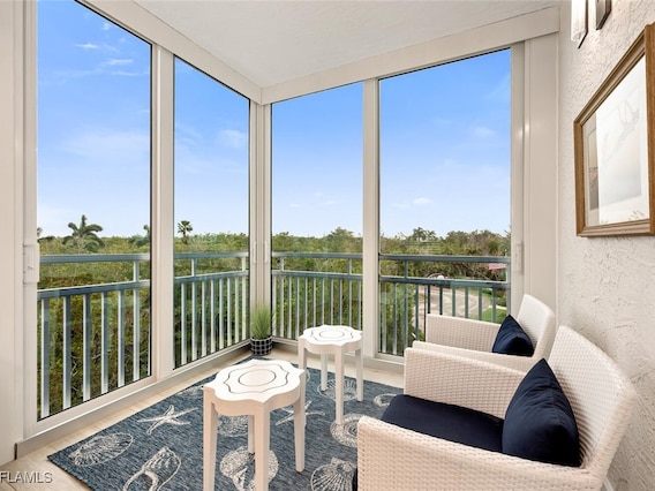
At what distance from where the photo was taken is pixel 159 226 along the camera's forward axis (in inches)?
99.9

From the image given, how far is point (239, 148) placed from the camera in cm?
330

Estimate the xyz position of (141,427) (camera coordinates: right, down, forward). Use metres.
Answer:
(-1.10, 1.08, 2.02)

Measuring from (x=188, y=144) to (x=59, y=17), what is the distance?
3.41ft

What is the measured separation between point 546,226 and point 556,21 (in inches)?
55.4

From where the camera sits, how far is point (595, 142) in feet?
4.86

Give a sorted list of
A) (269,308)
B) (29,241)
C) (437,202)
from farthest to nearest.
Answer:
(269,308), (437,202), (29,241)

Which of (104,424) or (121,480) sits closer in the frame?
(121,480)

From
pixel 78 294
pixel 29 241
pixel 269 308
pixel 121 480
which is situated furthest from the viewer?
pixel 269 308

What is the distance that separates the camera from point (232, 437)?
1877 mm

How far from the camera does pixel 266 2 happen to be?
89.0 inches

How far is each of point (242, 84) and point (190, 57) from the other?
0.58 meters

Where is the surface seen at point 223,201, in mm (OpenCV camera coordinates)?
(-968, -413, 3150)

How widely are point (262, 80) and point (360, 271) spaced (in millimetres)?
2110

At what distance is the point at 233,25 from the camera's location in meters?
2.52

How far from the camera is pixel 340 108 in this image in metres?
3.16

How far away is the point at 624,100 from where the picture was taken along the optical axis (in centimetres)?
115

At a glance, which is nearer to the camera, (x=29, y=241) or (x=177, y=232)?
(x=29, y=241)

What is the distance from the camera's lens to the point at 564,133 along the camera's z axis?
2.10m

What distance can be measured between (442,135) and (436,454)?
2.42 metres

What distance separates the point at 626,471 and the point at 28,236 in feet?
9.53

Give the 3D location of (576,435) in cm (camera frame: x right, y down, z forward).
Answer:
(62, 47, 80)
